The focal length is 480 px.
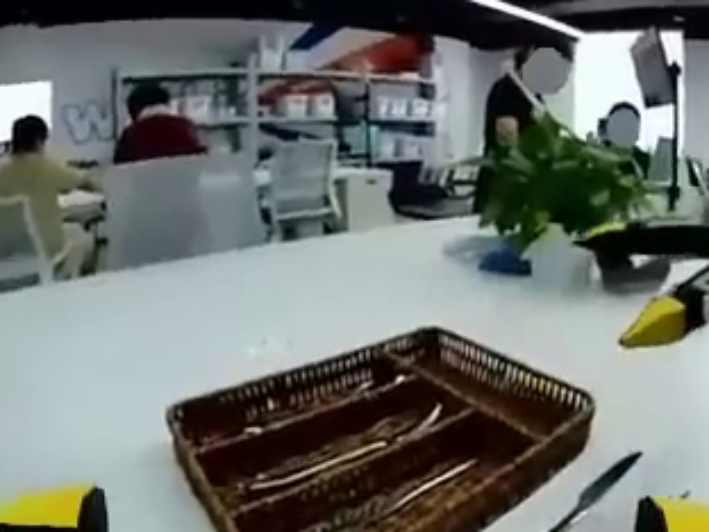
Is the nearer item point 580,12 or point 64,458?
point 64,458

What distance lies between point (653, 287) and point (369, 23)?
15.277 ft

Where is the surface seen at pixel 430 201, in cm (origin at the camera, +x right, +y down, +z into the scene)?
(34.6, -29.4, 215.7)

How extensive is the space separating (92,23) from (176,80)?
106.7 cm

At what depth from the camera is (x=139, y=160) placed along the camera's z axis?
6.266 ft

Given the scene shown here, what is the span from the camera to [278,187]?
2.832 metres

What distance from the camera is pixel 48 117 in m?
2.218

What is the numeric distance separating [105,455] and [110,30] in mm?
4604

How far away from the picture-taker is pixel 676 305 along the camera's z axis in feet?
0.860

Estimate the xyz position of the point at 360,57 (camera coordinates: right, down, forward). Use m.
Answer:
(0.043, -2.166, 4.685)

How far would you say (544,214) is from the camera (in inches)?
32.89

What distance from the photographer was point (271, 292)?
91.2 centimetres

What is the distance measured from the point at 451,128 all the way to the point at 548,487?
5.339m

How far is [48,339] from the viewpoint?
2.245ft

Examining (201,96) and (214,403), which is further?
(201,96)

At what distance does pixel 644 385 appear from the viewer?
0.518 metres

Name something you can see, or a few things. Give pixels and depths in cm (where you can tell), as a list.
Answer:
- knife (569, 517): 33.2 cm
- brown wicker cutlery basket (219, 501)
- potted plant (555, 187): 80.1 cm

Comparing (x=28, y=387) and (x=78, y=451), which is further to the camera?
(x=28, y=387)
